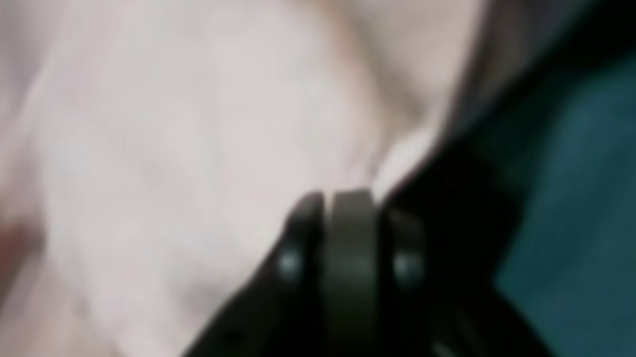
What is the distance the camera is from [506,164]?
0.137 metres

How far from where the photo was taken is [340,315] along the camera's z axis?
9.2 centimetres

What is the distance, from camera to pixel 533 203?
132mm

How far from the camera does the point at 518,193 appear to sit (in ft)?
0.441
